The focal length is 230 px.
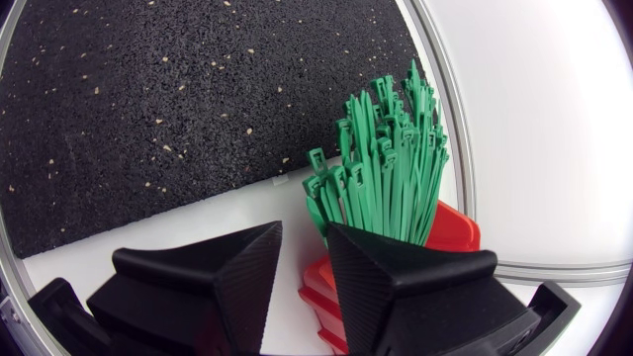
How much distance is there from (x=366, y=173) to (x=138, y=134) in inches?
5.92

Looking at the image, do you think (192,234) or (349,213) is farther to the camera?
(192,234)

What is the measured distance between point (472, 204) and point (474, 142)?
0.446 feet

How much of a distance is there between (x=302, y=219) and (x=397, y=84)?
0.722 feet

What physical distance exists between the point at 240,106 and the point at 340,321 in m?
0.185

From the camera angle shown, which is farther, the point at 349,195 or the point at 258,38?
the point at 258,38

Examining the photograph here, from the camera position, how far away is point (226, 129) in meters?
0.159

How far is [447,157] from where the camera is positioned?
186 millimetres

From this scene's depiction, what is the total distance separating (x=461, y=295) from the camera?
34 millimetres

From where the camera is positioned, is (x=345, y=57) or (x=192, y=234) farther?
(x=345, y=57)

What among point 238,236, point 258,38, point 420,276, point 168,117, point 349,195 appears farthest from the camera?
point 258,38

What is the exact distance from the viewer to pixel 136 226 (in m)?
0.125

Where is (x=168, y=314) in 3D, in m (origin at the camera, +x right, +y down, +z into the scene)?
(-0.027, 0.029, 0.031)

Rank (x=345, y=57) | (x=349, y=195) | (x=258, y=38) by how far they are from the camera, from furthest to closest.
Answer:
(x=345, y=57) → (x=258, y=38) → (x=349, y=195)

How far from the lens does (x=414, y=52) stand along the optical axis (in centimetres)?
32.5

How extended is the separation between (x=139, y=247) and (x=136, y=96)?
0.111 metres

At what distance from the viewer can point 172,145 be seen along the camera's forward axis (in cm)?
13.7

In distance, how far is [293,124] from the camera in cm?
19.0

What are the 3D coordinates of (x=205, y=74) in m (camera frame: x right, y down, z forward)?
(-0.078, -0.071, 0.150)

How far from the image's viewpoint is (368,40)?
0.256 m

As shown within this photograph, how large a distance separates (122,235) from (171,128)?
90 millimetres

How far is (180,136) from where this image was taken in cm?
14.0

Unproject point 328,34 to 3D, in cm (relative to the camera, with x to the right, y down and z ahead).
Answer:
(2.4, -14.8, 21.9)
